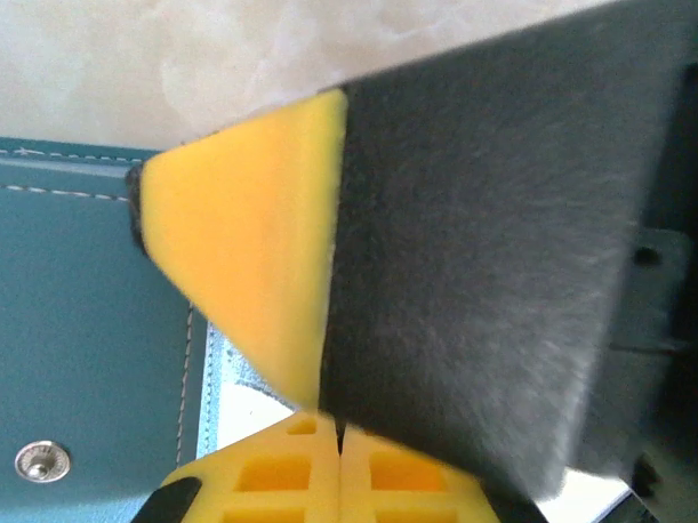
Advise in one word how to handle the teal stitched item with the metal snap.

Gently

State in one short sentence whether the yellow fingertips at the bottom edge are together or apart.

The yellow fingertips are close together.

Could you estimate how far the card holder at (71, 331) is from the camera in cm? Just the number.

9.5

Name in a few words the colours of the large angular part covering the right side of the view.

Black with a yellow tip

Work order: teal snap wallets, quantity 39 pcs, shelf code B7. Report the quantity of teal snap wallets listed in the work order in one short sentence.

The work order lists 39 pcs.

